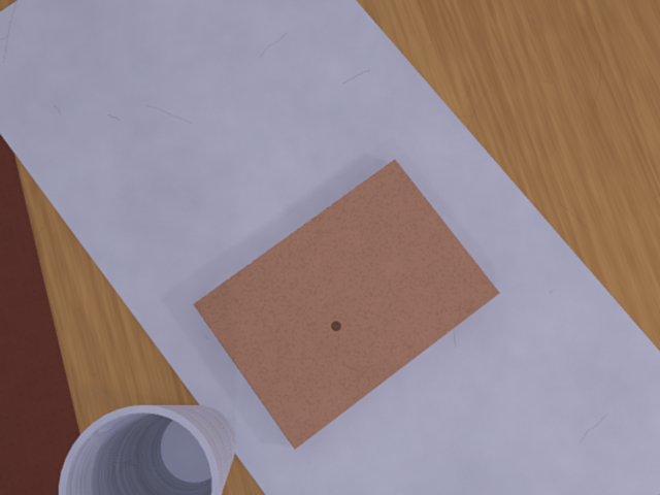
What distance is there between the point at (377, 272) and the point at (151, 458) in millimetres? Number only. 164
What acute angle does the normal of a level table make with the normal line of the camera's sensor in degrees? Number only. 9
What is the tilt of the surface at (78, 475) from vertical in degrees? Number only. 5
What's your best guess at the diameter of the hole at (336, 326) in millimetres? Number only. 6
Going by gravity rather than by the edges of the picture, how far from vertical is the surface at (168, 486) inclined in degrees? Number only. 5
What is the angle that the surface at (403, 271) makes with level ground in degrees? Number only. 0
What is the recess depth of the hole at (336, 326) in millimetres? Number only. 7
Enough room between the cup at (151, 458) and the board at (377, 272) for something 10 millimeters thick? Yes
